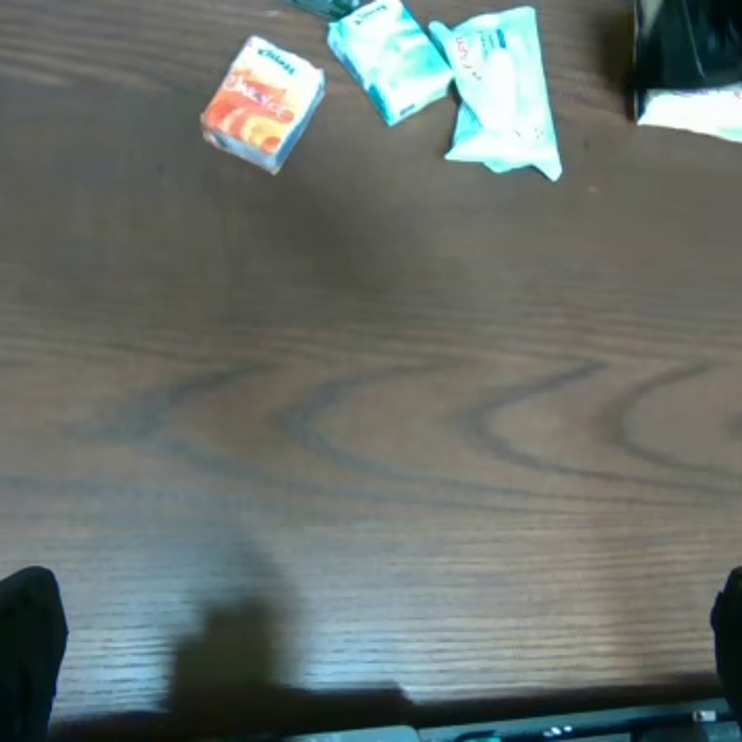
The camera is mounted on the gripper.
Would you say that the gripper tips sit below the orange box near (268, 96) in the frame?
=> Yes.
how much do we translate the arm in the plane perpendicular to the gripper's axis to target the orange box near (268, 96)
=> 2.8 in left and 1.6 in up.
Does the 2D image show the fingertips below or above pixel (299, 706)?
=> In the 2D image, the fingertips are above pixel (299, 706).
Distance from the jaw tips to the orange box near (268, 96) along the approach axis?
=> 15.0 in along the approach axis.
